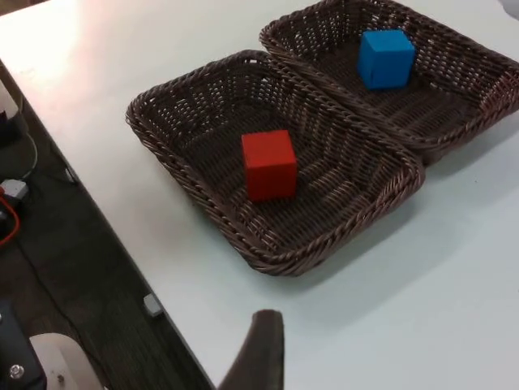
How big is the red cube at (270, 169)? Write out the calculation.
Actual span ≈ 6.7 cm
Endpoints: (266, 132), (274, 197)
Span in the image = √((274 - 266)² + (197 - 132)²) = 65 px
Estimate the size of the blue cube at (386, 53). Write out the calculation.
Actual span ≈ 6.8 cm
Endpoints: (386, 30), (386, 88)
Span in the image = 88 - 30 = 58 px
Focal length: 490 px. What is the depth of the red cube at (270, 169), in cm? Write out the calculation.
Depth = focal length · actual span / span in the image = 490 · 6.7 / 65 = 50.5 cm
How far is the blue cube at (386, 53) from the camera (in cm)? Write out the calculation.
Depth = focal length · actual span / span in the image = 490 · 6.8 / 58 = 57.4 cm
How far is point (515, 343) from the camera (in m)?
0.41
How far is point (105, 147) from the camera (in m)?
0.59
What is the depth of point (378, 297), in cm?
44.0
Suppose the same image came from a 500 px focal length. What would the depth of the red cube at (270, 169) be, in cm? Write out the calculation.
Depth = focal length · actual span / span in the image = 500 · 6.7 / 65 = 51.5 cm
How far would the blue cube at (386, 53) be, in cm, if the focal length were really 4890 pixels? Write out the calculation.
Depth = focal length · actual span / span in the image = 4890 · 6.8 / 58 = 573.3 cm
